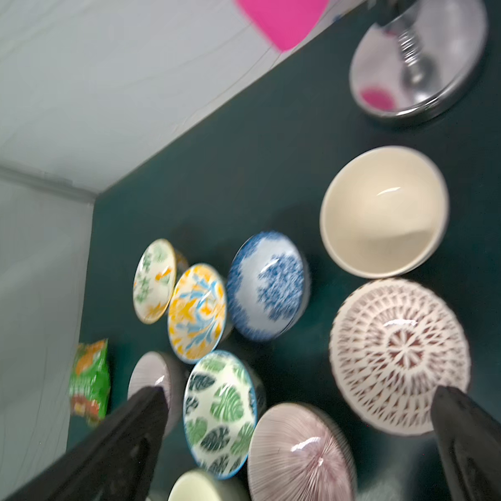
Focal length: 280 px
- What forward distance along the gripper's axis separates the fingertips from the cream bowl near column 385, row 199? (in centimeters)
- About 23.4 cm, forward only.
- Tell me which way, left or right, the TCP should go for the cream bowl near column 385, row 199.
- The answer is right.
- Could you estimate how far the blue-rimmed bowl near column 269, row 274 is from the fingertips of the gripper? (in centimeters)
- My estimate: 25.9 cm.
